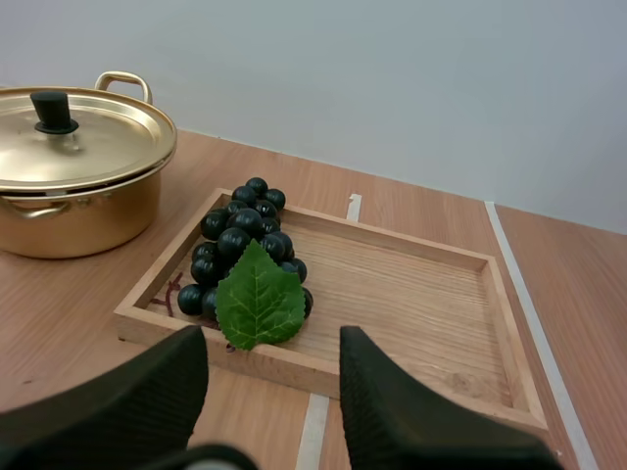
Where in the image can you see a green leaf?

(257, 297)

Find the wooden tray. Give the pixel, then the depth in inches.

(411, 295), 12.0 inches

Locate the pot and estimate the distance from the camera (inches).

(79, 187), 9.4 inches

